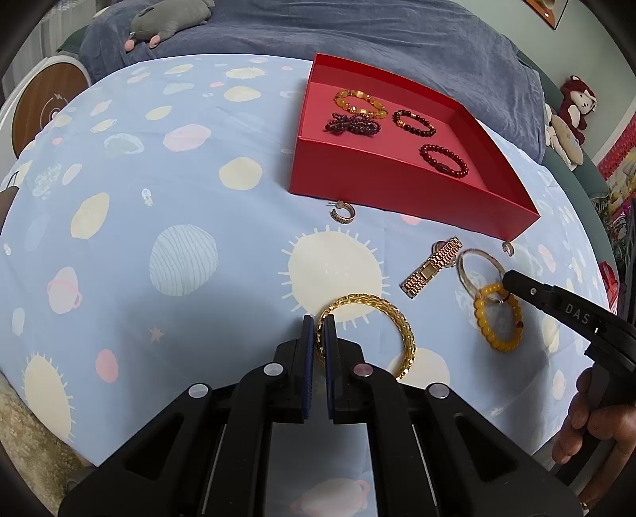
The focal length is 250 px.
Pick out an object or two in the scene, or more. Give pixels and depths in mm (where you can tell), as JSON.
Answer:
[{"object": "red tray", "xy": [381, 185], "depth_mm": 161}, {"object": "gold watch", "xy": [432, 267], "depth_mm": 167}, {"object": "gold chain bracelet", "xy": [399, 327]}]

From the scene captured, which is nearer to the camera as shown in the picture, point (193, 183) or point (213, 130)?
point (193, 183)

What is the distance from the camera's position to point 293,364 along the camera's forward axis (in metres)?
0.081

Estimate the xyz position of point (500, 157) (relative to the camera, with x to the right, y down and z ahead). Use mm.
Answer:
(224, -124, 220)

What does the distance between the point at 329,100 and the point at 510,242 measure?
0.272 m

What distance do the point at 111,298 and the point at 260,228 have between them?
0.360 ft

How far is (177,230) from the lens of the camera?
14.0 cm

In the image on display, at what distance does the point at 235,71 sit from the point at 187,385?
40.1cm

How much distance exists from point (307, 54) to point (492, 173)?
0.737 meters

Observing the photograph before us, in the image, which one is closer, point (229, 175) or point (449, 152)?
point (229, 175)

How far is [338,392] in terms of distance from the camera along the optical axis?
68 millimetres

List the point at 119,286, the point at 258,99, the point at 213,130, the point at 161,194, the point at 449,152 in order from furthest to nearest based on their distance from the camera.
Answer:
the point at 449,152, the point at 258,99, the point at 213,130, the point at 161,194, the point at 119,286

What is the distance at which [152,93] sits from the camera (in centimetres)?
22.4

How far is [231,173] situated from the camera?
0.172m

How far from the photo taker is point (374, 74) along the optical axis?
0.884ft

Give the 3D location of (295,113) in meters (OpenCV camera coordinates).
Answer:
(-0.025, -0.157, 0.232)

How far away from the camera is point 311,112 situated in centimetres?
23.7

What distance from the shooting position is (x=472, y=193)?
6.14 inches
